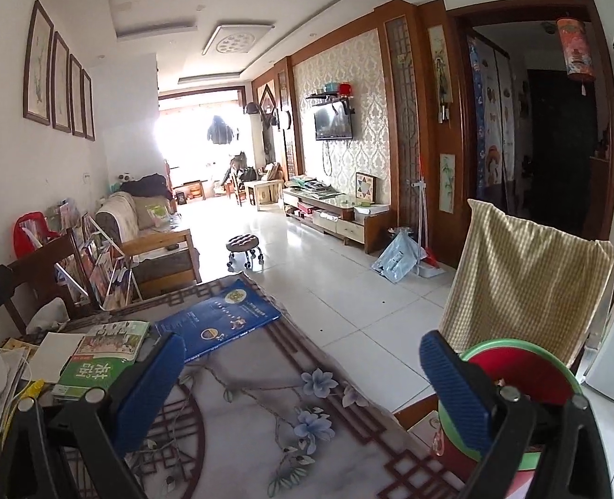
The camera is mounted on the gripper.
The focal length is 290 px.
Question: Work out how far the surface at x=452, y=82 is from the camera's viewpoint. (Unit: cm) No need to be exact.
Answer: 174 cm.

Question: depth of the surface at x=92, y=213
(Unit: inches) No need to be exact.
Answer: 80 in.

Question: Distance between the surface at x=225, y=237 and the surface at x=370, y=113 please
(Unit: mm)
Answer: 2237 mm.

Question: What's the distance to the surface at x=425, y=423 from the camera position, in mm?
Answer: 511 mm.

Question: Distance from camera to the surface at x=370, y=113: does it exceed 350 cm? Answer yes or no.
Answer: No.

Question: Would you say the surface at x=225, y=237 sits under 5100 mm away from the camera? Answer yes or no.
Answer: Yes.

